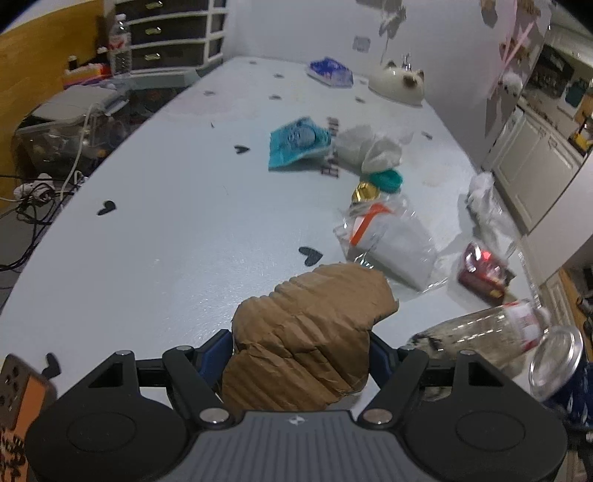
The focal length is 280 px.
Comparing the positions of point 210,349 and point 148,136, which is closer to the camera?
point 210,349

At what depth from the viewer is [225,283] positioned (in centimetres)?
25.3

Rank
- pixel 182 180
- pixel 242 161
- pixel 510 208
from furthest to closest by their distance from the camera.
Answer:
1. pixel 510 208
2. pixel 242 161
3. pixel 182 180

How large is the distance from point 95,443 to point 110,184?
375 millimetres

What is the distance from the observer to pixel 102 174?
317mm

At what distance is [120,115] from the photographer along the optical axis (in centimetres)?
58.1

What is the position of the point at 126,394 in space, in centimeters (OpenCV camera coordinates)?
(-4.7, 3.5, 6.1)

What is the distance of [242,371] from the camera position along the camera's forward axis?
0.122 metres

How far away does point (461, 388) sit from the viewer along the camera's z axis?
0.215ft

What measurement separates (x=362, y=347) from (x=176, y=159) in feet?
1.191

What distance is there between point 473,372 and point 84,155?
0.814 meters

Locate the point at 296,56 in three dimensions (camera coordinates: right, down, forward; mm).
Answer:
(4, -757, 761)

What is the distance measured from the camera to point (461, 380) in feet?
0.229

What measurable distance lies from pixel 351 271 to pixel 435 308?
178mm

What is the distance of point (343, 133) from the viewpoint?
354mm

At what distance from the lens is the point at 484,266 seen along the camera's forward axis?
29.0cm

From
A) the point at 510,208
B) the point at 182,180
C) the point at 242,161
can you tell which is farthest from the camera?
the point at 510,208

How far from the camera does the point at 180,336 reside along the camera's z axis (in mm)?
216

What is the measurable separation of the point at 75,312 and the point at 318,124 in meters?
0.493

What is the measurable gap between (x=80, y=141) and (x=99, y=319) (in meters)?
0.571

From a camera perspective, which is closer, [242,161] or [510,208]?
[242,161]

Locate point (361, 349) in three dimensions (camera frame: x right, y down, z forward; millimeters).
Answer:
(31, 37, 125)

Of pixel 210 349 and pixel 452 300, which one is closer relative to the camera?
pixel 210 349
